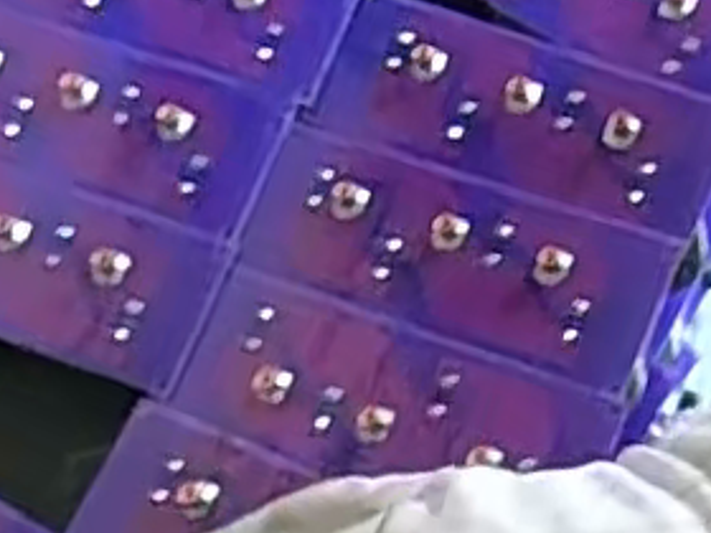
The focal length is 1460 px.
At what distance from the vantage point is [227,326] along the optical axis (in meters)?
0.46

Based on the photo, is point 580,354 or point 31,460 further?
point 31,460

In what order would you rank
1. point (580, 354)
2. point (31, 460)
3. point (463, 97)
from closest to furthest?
point (580, 354), point (463, 97), point (31, 460)

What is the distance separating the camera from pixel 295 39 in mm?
501

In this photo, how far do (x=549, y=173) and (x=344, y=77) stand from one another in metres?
0.08

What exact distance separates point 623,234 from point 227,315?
0.13m

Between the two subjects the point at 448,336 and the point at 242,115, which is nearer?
the point at 448,336

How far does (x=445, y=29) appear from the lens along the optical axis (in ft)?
1.61

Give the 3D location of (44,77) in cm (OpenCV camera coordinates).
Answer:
(-10.3, -6.3, 50.4)

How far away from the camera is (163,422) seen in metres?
0.45

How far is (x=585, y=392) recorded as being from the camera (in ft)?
1.40

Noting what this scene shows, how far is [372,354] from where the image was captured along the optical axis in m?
0.45

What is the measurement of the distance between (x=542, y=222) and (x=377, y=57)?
0.09 m

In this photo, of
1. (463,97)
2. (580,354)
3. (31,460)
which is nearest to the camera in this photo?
(580,354)

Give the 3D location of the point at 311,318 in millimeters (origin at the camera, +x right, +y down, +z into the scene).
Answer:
(-13, 16, 455)

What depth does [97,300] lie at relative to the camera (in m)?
0.47

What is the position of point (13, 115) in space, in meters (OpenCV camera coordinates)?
(-0.113, -0.050, 0.501)

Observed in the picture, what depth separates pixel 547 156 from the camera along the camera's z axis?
18.08 inches

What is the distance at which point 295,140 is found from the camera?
1.588 ft

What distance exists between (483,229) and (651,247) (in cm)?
5.3

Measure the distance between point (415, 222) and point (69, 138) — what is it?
122 millimetres

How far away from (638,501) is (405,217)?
0.16 meters

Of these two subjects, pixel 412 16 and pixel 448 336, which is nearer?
pixel 448 336
